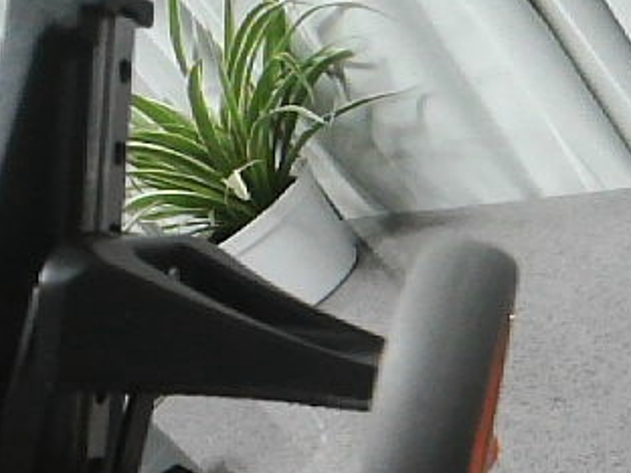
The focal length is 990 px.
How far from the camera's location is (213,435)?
1077 mm

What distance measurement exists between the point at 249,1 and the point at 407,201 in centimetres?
28.8

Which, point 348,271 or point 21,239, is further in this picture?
point 348,271

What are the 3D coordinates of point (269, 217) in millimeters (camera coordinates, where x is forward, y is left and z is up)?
(1133, 51, 21)

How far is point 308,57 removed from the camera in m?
1.084

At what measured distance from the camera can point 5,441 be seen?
0.607 feet

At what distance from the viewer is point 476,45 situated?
2.980ft

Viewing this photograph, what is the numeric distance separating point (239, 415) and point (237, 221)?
239mm

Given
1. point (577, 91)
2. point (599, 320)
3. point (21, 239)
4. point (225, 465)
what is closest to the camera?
point (21, 239)

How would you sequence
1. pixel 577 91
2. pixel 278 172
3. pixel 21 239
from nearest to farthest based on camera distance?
pixel 21 239 → pixel 577 91 → pixel 278 172

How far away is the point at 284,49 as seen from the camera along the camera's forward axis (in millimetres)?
1080

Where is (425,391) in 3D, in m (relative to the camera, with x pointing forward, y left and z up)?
(0.099, -0.011, -0.016)

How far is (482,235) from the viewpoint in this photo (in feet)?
3.372

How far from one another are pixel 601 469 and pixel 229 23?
692 millimetres

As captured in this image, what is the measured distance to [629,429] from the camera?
0.601 meters

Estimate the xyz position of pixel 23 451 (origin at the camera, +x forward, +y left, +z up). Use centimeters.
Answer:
(18.5, 5.3, -4.0)

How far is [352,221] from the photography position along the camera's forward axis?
4.272ft

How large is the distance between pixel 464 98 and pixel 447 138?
0.242 feet

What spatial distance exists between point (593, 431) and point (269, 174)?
0.627m

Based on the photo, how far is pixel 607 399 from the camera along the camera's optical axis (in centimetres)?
64.2

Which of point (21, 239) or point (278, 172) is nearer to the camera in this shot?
point (21, 239)

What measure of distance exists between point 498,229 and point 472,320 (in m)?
0.922

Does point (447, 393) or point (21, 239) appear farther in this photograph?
point (21, 239)
